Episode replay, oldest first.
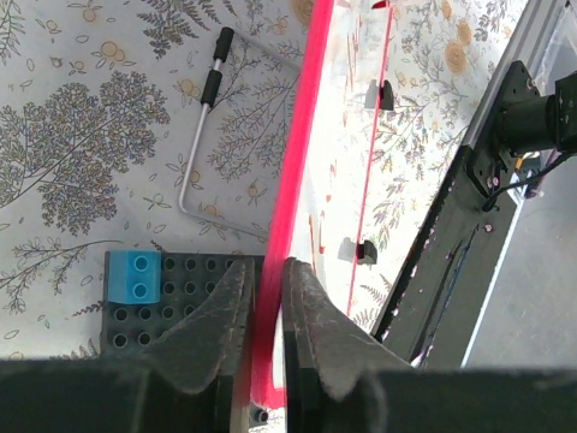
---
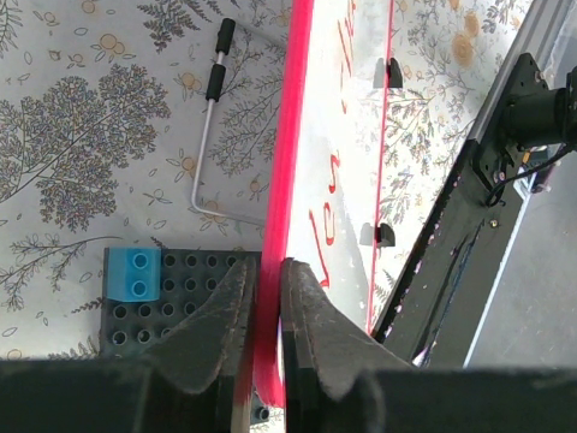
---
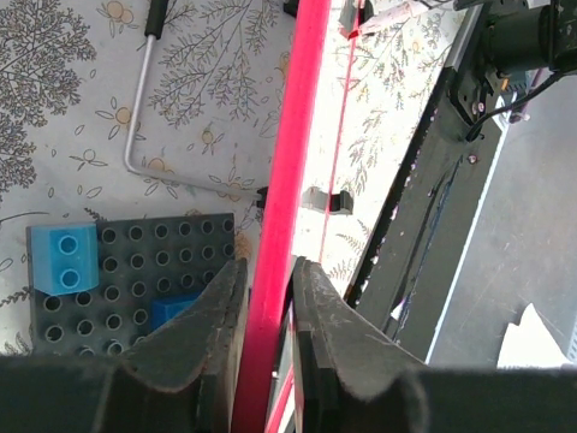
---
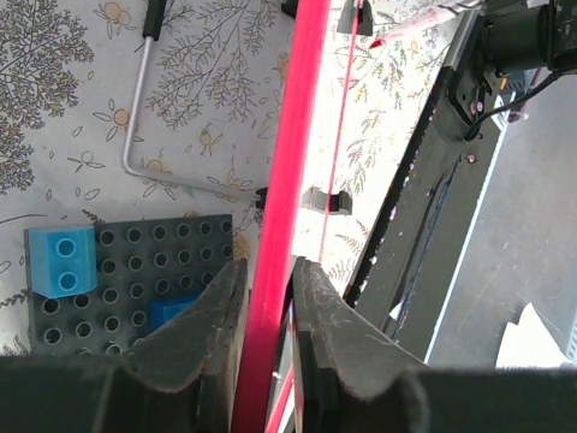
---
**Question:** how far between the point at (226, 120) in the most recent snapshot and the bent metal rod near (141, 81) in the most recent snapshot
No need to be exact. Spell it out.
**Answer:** seven centimetres

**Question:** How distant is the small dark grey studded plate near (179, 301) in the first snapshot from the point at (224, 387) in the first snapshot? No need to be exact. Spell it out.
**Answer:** twenty-eight centimetres

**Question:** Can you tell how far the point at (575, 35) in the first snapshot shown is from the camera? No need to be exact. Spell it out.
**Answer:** eighty centimetres

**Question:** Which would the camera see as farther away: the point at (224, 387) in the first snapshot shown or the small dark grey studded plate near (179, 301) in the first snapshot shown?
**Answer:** the small dark grey studded plate near (179, 301) in the first snapshot shown

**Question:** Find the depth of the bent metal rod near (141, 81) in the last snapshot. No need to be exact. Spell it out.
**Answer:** thirty centimetres

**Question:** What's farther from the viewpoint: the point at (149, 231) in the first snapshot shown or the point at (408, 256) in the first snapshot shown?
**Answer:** the point at (408, 256) in the first snapshot shown

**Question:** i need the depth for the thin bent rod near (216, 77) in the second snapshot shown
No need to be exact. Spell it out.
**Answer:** thirty-eight centimetres

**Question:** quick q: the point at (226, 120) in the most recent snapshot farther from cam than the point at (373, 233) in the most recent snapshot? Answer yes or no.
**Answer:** no

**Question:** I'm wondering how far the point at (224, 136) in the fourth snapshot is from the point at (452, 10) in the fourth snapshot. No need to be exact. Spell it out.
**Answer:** sixteen centimetres

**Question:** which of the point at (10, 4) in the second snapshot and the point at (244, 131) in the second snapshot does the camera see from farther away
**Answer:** the point at (244, 131) in the second snapshot

